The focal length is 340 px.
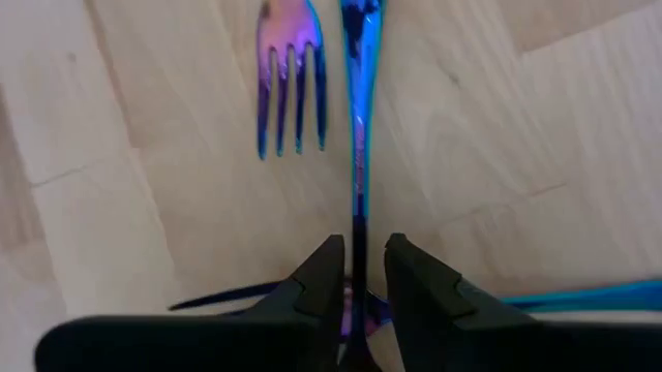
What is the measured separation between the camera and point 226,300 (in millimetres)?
119

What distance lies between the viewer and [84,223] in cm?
12.6

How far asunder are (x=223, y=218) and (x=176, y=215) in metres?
0.018

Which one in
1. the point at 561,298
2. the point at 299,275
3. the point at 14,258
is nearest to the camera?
the point at 299,275

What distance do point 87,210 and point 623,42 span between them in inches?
7.75

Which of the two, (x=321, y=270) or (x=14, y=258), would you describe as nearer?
(x=321, y=270)

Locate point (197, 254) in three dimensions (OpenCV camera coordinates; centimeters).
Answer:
(-4.9, 2.4, 12.1)

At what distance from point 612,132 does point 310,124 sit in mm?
99

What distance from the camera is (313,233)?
11.7 centimetres

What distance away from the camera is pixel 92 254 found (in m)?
0.125

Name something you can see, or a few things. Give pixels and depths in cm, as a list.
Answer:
- purple fork [289,26]: 12.0 cm
- slim blue utensil handle [361,155]: 11.5 cm

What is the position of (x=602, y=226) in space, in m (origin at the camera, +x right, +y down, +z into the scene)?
(0.087, 0.013, 0.107)

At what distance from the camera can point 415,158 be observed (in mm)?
114

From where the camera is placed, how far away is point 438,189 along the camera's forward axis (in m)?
0.113

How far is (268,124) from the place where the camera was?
120 mm

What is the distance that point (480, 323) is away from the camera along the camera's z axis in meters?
0.055

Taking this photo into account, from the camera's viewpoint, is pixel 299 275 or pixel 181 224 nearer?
pixel 299 275

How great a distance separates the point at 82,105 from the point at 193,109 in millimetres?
46
